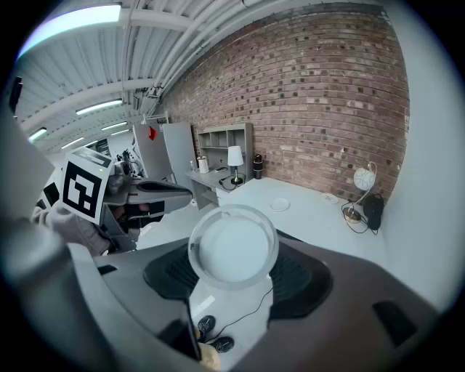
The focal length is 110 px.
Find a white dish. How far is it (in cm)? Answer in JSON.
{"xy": [280, 205], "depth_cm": 74.7}
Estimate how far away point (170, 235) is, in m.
1.423
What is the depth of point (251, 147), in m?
1.140
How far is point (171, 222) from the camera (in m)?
1.645
